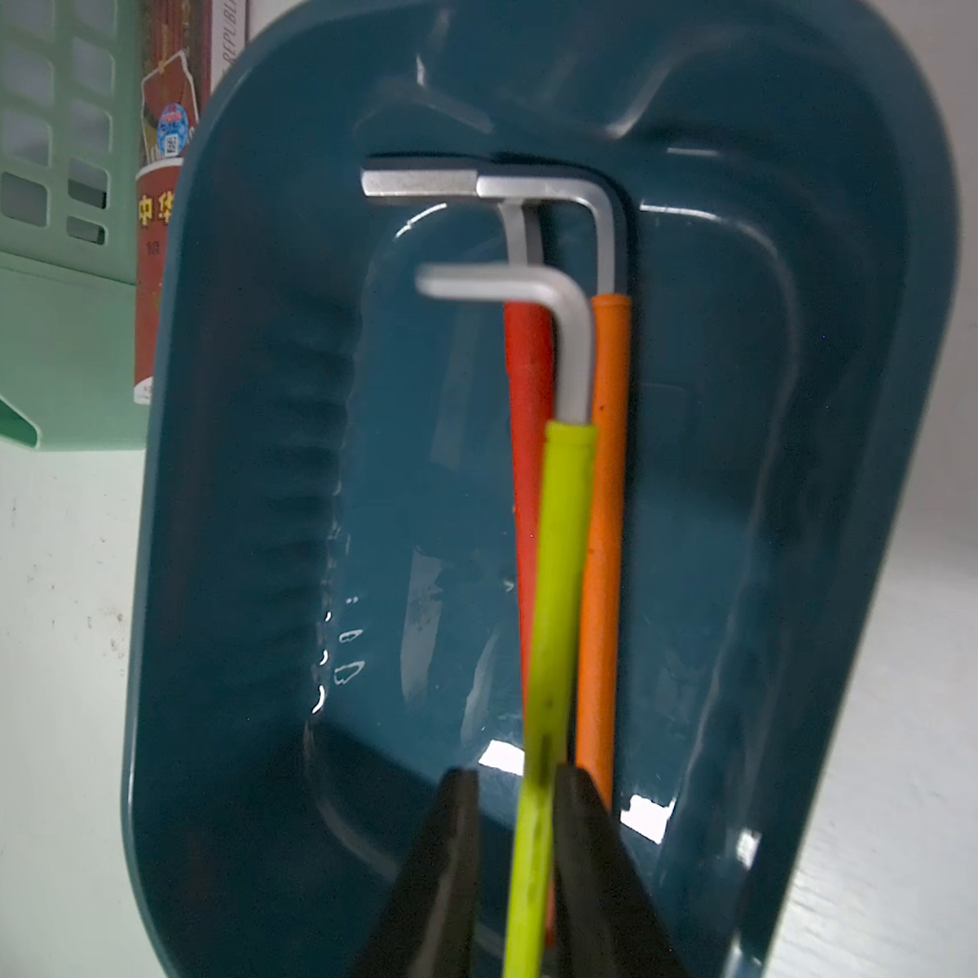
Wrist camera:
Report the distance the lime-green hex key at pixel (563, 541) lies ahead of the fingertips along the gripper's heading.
About 1.0 centimeters.
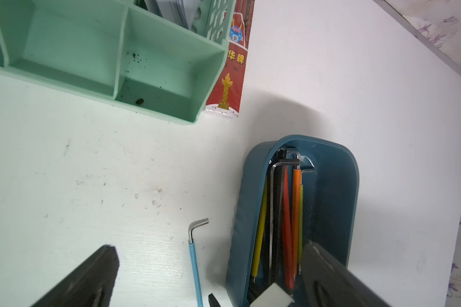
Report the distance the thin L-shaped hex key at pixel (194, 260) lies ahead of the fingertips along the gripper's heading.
About 10.3 centimeters.
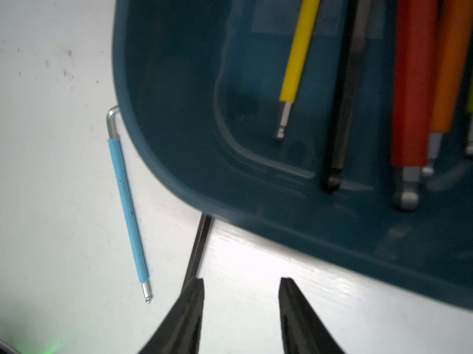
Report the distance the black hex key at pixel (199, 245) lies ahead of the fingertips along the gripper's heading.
About 4.6 centimeters.
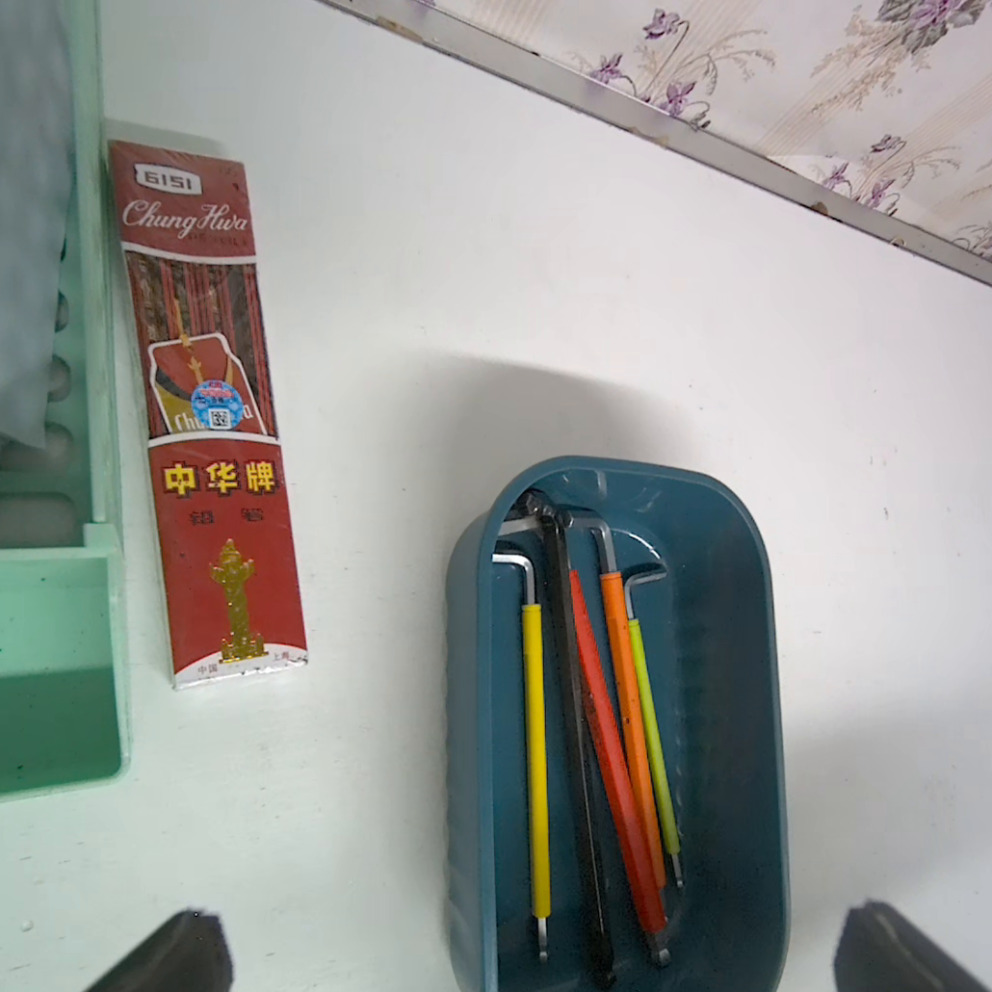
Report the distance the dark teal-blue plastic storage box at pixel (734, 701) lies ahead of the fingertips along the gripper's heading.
About 21.4 centimeters.
